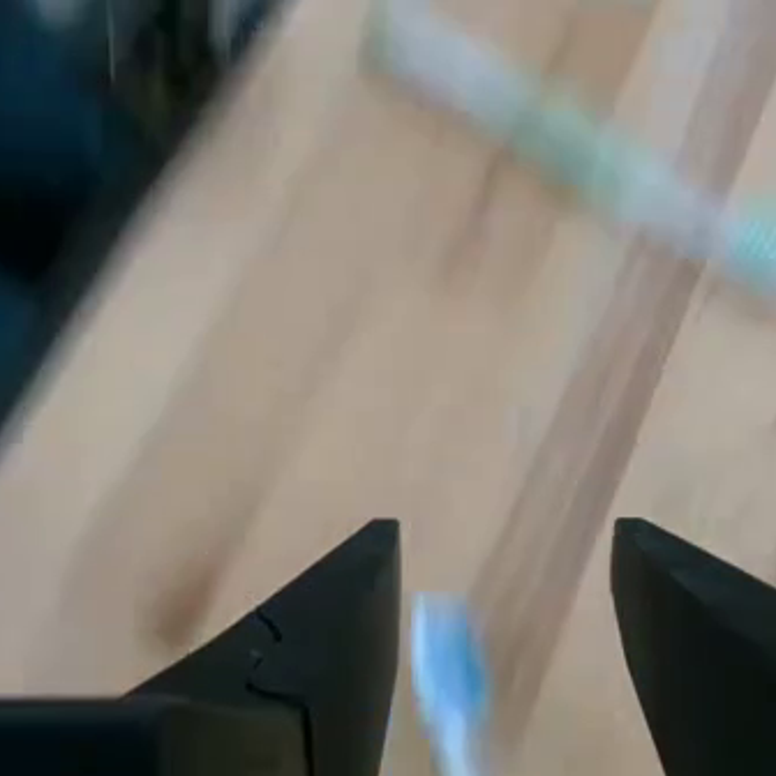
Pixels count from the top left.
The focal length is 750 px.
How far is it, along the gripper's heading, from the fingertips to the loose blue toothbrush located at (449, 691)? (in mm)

63

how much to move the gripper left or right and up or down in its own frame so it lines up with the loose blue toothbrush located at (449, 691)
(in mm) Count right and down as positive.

[-7, 80]

